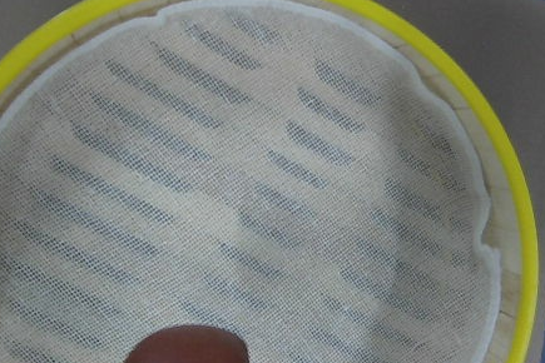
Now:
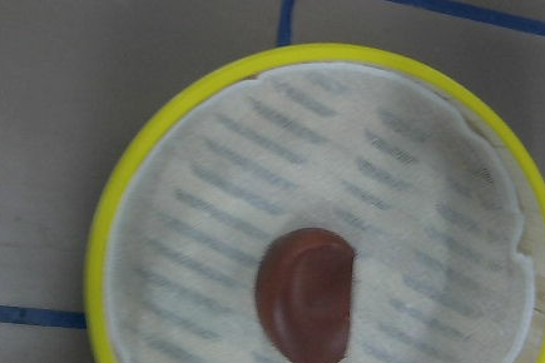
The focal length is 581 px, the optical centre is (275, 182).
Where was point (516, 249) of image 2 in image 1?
[481, 239]
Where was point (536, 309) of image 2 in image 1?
[503, 312]
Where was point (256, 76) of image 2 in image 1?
[156, 12]
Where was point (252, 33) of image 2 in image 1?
out of view
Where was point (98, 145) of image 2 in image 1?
out of view
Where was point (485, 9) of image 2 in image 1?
out of view
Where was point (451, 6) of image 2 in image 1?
out of view
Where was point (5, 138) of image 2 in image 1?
out of view
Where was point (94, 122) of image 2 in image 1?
out of view
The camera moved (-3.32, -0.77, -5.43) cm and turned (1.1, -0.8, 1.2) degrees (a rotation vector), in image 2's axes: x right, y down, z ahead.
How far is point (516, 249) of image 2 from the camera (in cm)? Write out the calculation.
Match in image 1: (481, 239)
Lens distortion: small
Corrected for the turn = (481, 239) rotated by (-1.1, 0.8, -1.2) degrees = (492, 246)
Disparity in x = 492 − 516 = -24 px
Pixels from centre = 492 − 275 = 217 px
Depth = (focal length × move right − pixels from centre × move ahead) / disparity = (581 × (-3.32) − 217 × (-5.43)) / (-24) = (-1928.92 − (-1178.31)) / (-24) = -750.61 / (-24) = 31.3 cm
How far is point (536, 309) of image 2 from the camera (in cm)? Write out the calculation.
Match in image 1: (503, 312)
Lens distortion: small
Corrected for the turn = (503, 312) rotated by (-1.1, 0.8, -1.2) degrees = (516, 320)
Disparity in x = 516 − 536 = -20 px
Pixels from centre = 516 − 275 = 241 px
Depth = (focal length × move right − pixels from centre × move ahead) / disparity = (581 × (-3.32) − 241 × (-5.43)) / (-20) = (-1928.92 − (-1308.63)) / (-20) = -620.29 / (-20) = 31.0 cm
